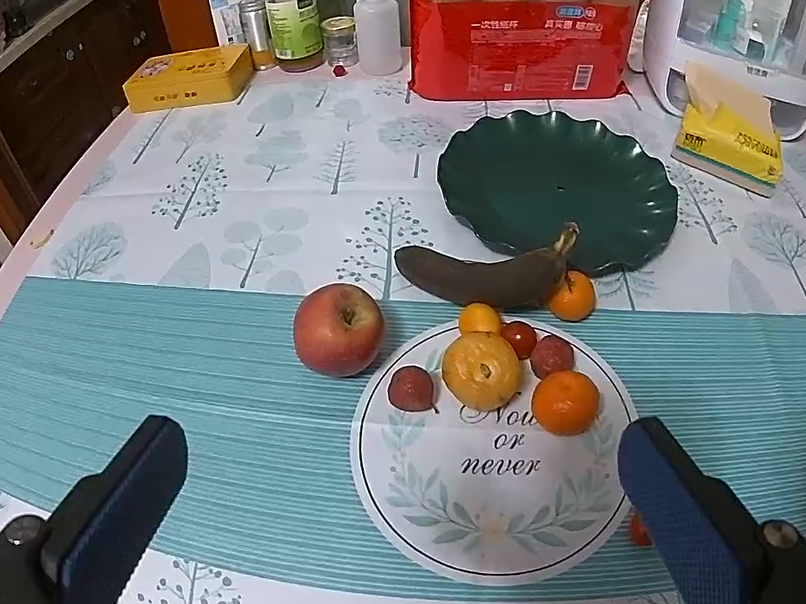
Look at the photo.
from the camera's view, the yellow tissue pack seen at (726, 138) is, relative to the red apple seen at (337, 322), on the right.
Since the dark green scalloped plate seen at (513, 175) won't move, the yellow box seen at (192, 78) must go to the right in the image to meet it.
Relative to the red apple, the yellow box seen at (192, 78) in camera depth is farther.
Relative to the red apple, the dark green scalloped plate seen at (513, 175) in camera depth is farther.
